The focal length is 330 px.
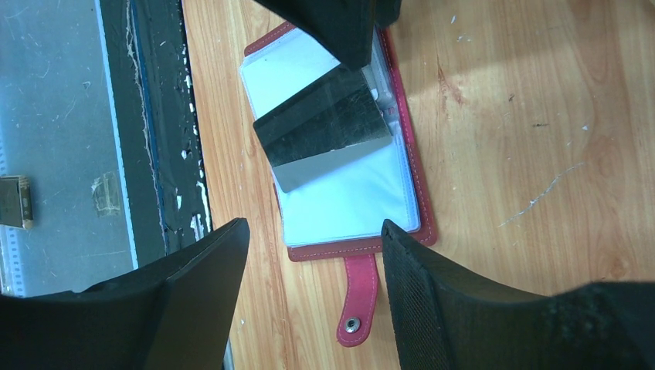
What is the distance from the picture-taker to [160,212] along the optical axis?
12.49 inches

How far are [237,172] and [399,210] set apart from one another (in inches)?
5.45

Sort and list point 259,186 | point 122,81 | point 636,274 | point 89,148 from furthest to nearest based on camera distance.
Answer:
1. point 89,148
2. point 122,81
3. point 259,186
4. point 636,274

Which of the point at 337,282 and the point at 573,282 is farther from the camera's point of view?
the point at 337,282

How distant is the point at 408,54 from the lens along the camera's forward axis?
186mm

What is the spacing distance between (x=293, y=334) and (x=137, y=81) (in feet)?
0.893

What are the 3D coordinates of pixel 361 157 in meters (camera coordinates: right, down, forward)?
(0.021, -0.015, 0.194)

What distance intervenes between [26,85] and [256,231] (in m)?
0.452

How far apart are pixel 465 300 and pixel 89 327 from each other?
0.062m

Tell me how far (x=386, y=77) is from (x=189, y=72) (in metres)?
0.185

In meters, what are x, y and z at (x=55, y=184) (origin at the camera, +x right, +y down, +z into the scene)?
(-0.353, 0.002, 0.433)

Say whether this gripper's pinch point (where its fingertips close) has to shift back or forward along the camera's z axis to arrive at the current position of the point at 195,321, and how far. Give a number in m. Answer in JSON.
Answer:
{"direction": "back", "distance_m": 0.059}

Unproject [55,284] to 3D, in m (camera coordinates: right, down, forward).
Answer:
(-0.375, 0.142, 0.457)

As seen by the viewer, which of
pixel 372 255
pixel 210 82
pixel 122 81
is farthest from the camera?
pixel 122 81

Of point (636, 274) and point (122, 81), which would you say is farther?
point (122, 81)

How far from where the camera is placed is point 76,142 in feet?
1.298

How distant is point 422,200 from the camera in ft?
0.605

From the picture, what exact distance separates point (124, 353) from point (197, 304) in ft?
0.100

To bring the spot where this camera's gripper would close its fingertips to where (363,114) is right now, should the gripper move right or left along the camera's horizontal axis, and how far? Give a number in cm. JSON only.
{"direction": "right", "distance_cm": 2.8}

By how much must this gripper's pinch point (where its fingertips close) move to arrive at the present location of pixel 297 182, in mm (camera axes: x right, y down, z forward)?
(-12, -20, 70)

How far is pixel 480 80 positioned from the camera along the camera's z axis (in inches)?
6.63

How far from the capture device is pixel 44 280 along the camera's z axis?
0.475m

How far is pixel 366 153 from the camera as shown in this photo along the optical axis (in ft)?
0.631

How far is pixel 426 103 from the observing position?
0.602 ft

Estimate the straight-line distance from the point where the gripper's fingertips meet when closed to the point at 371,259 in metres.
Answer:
0.071

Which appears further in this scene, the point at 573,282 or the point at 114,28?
the point at 114,28

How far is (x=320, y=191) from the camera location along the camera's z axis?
0.689ft
